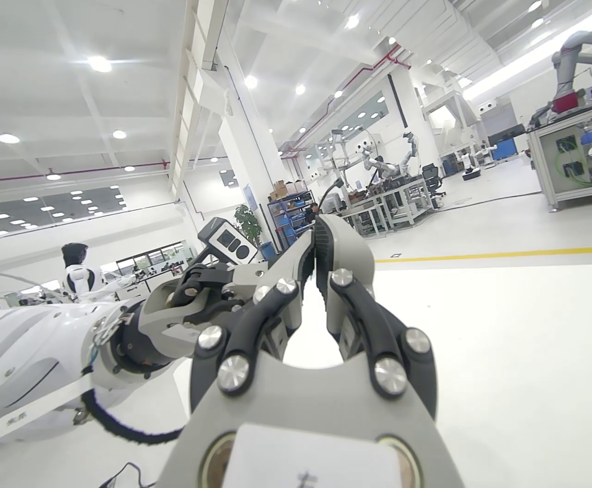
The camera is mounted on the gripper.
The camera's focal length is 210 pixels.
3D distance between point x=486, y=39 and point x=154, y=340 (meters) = 7.83
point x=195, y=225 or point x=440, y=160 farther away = point x=195, y=225
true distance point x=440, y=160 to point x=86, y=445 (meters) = 7.39
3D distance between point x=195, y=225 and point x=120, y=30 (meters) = 4.86
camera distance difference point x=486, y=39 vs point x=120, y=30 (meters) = 1.78
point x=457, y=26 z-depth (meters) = 4.23
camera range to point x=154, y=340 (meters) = 0.16
